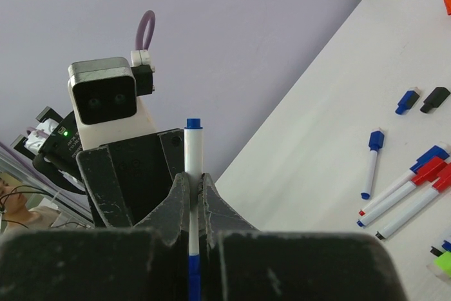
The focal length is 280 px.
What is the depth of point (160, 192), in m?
0.197
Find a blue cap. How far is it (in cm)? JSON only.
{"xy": [435, 151], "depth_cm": 28.9}
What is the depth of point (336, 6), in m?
0.792
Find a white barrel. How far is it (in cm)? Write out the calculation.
Position in the image: (407, 188)
Edge pixels: (359, 224), (414, 183)
Apparent span = √((414 - 359)² + (224 - 183)²) = 69 px
Real span ≈ 7.0 cm
Distance from the camera = focal length · real span / apparent span = 280 · 7.0 / 69 = 28.4 cm
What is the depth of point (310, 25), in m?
0.797
